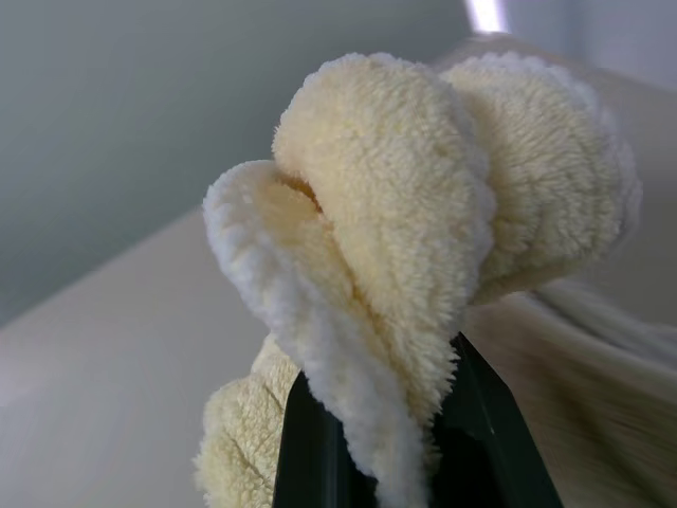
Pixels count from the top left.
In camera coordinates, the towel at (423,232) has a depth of 61mm.
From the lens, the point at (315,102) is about 74mm away.
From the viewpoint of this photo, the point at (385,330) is 61mm away.
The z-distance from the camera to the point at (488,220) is 63mm.
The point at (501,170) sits 73mm from the camera.
